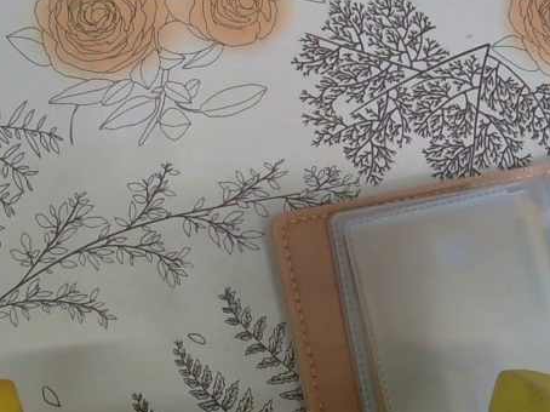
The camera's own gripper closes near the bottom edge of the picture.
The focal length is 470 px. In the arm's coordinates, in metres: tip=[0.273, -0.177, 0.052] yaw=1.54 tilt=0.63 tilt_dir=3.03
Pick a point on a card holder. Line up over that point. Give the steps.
Card holder: at (416, 289)
Going straight down, the gripper lands at: (246, 373)
Offset right in the picture ≈ 0.049 m
Offset up in the picture ≈ 0.023 m
Picture right, in the arm's axes = (cos(yaw), sin(yaw)) = (cos(1.54), sin(1.54)) = (0.031, 1.000)
Picture up, in the arm's axes = (-sin(yaw), cos(yaw)) = (-1.000, 0.031)
Move = offset right × picture right + offset up × picture up = 0.049 × (0.031, 1.000) + 0.023 × (-1.000, 0.031) = (-0.021, 0.050) m
Target = tip + move = (0.273, -0.177) + (-0.021, 0.050) = (0.252, -0.127) m
Distance to move = √((-0.021)² + 0.050²) = 0.054 m
Already lined up (within 0.02 m)? 0.054 ≥ 0.02, so no
